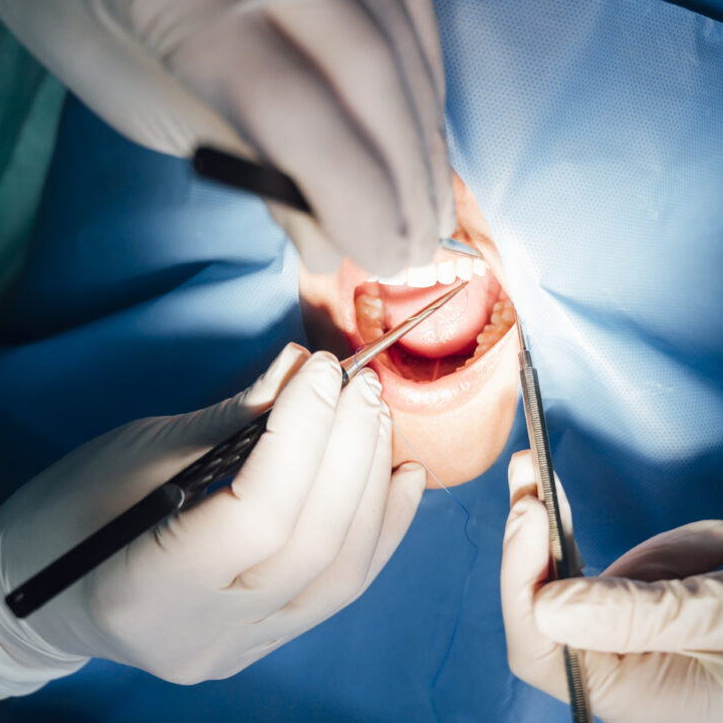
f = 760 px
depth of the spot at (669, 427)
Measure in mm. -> 316 millimetres
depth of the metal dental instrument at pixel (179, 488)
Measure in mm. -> 237 millimetres
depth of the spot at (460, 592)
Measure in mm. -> 346 millimetres
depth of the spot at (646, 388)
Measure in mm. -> 314 millimetres
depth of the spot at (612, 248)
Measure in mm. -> 304 millimetres
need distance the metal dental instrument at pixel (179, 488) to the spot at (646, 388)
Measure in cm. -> 18.3 centimetres
